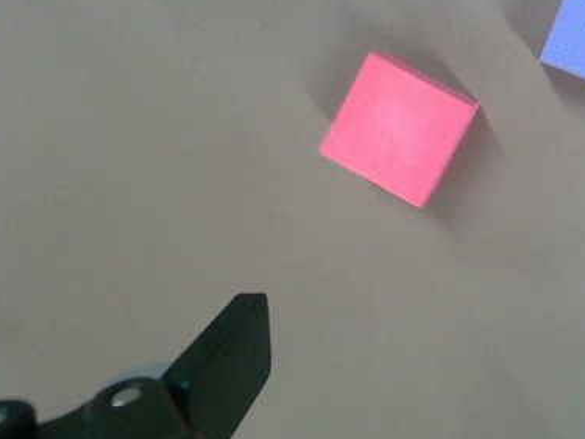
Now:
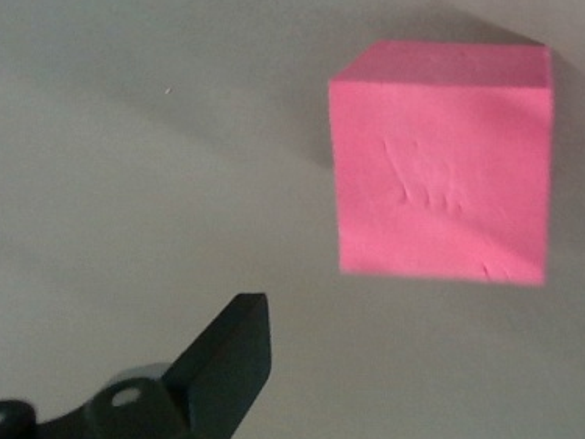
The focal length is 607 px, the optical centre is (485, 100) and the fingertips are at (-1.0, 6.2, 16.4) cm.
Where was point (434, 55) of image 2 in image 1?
[421, 74]
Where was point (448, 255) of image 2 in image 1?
[379, 169]
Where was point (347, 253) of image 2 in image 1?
[327, 143]
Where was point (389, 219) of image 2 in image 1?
[359, 135]
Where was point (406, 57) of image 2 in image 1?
[408, 67]
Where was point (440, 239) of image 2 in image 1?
[379, 158]
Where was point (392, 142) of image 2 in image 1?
[383, 97]
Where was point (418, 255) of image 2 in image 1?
[364, 161]
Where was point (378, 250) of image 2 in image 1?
[344, 149]
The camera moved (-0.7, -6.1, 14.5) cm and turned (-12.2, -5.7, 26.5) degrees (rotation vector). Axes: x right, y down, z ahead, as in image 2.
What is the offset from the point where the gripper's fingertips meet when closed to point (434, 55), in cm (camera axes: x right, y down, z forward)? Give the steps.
In image 1: (421, 74)
Lens distortion: small
With the camera's turn undone = (421, 74) rotated by (12.2, 5.7, -26.5) degrees = (444, -35)
Parallax in y = -35 - 55 = -90 px
Pixels from centre = -35 - 100 = -135 px
Depth = (focal length · move down - pixels from centre · move ahead) / parallax = (607 · (-6.1) - (-135) · 14.5) / (-90) = (-3702.7 - (-1957.5)) / (-90) = -1745.2 / (-90) = 19.4 cm
Right of the camera = (x - centre x) · depth / focal length = (434 - 485) · 19.4 / 607 = -1.6 cm
Down from the camera = (y - centre y) · depth / focal length = (55 - 100) · 19.4 / 607 = -1.4 cm
Offset = (right, down, depth) - fingertips = (-1.6, -1.4, 19.4) - (-1.0, 6.2, 16.4) = (-0.6, -7.6, 3.0) cm
Is that point where the fingertips would close? no
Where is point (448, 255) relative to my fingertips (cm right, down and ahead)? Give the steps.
In image 1: (379, 169)
Lens distortion: small
With the camera's turn undone = (379, 169) rotated by (12.2, 5.7, -26.5) degrees = (451, 69)
Parallax in y = 69 - 255 = -186 px
Pixels from centre = 69 - 100 = -31 px
Depth = (focal length · move down - pixels from centre · move ahead) / parallax = (607 · (-6.1) - (-31) · 14.5) / (-186) = (-3702.7 - (-449.5)) / (-186) = -3253.2 / (-186) = 17.5 cm
Right of the camera = (x - centre x) · depth / focal length = (448 - 485) · 17.5 / 607 = -1.1 cm
Down from the camera = (y - centre y) · depth / focal length = (255 - 100) · 17.5 / 607 = 4.5 cm
Offset = (right, down, depth) - fingertips = (-1.1, 4.5, 17.5) - (-1.0, 6.2, 16.4) = (-0.1, -1.7, 1.1) cm
Is that point where the fingertips would close? maybe
